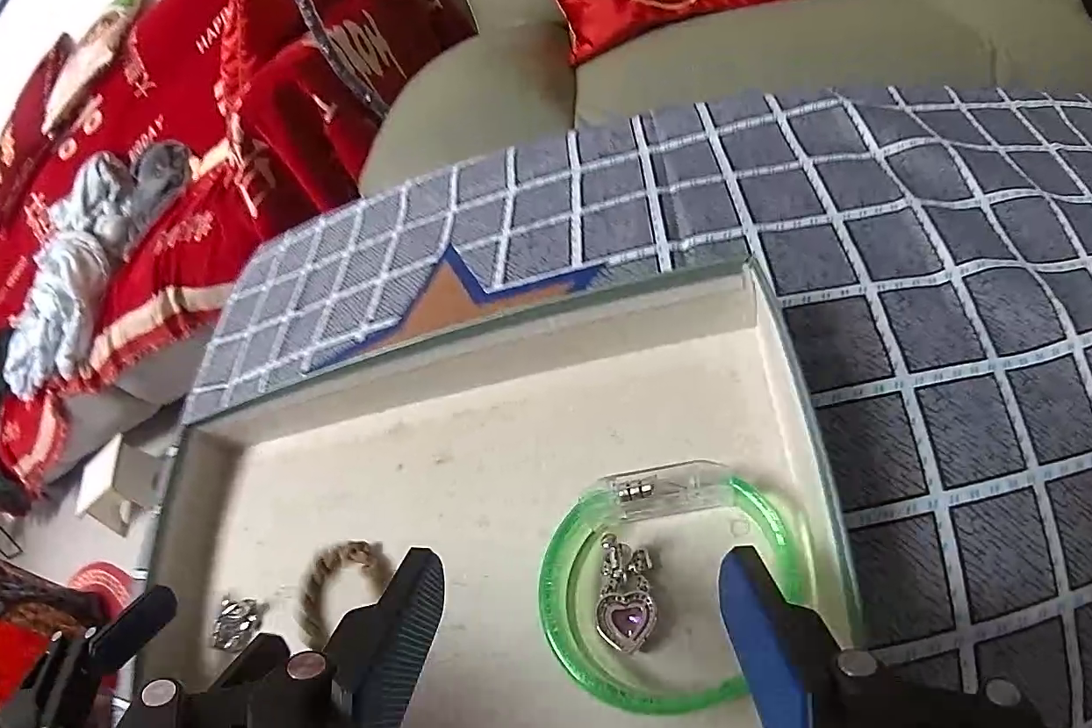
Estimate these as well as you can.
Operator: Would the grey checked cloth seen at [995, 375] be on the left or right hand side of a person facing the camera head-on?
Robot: Left.
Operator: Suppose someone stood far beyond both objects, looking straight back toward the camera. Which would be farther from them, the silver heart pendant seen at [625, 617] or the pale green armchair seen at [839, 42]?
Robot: The silver heart pendant.
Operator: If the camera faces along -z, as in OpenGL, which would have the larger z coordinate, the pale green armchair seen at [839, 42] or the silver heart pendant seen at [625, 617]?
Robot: The silver heart pendant.
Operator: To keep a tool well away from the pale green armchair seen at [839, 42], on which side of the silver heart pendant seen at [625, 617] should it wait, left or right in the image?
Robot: Left.
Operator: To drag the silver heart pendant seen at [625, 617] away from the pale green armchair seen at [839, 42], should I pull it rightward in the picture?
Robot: No.
